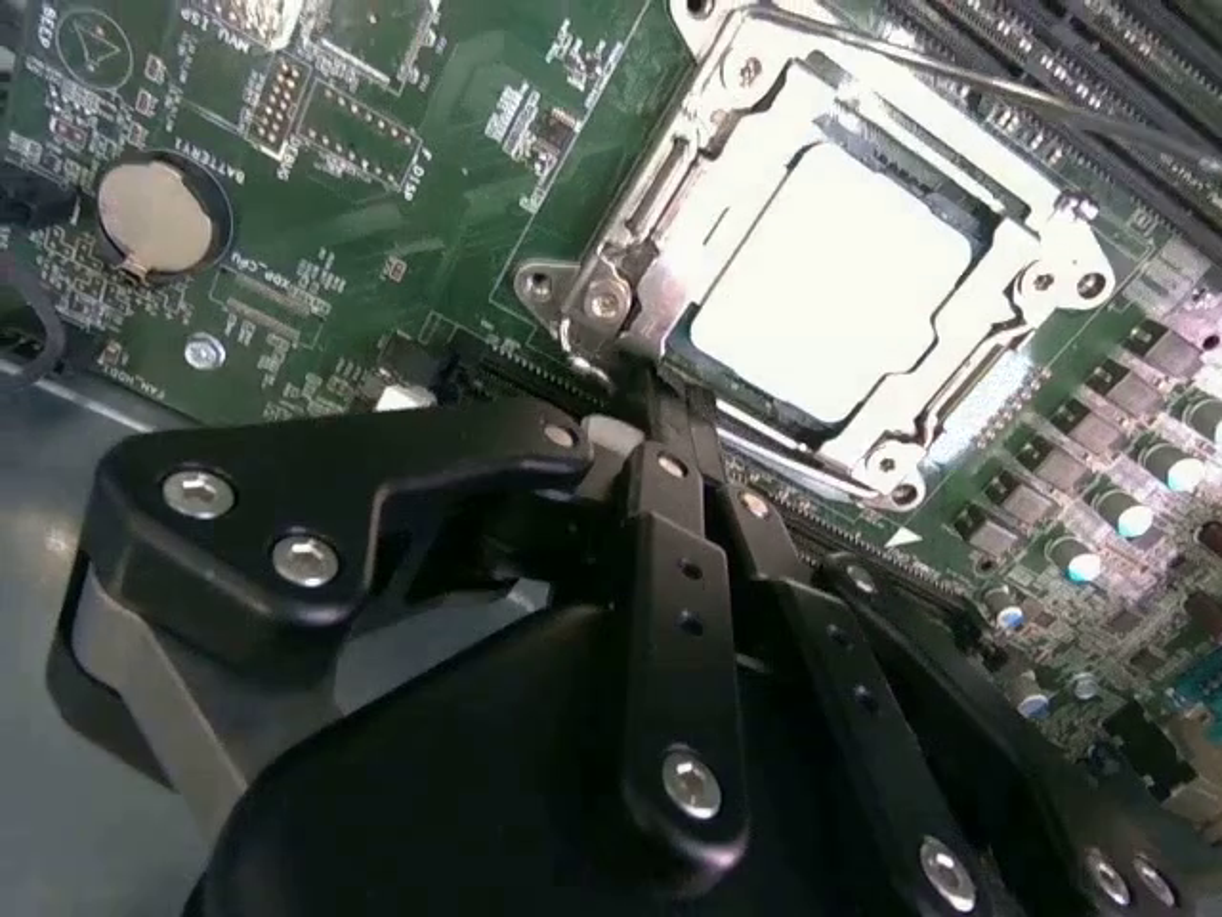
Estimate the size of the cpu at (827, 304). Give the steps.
Physical size ≈ 4.5 cm
Edge pixels: (768, 393), (906, 189)
Size in pixels = √((906 − 768)² + (393 − 189)²) = 246 px
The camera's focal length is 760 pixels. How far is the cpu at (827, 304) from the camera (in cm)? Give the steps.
Distance = focal length × physical size ÷ size in pixels = 760 × 4.5 ÷ 246 = 13.9 cm
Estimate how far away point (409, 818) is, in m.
0.059
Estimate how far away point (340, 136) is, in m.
0.136
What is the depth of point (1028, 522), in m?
0.170
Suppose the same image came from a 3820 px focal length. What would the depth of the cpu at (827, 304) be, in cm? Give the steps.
Distance = focal length × physical size ÷ size in pixels = 3820 × 4.5 ÷ 246 = 69.9 cm
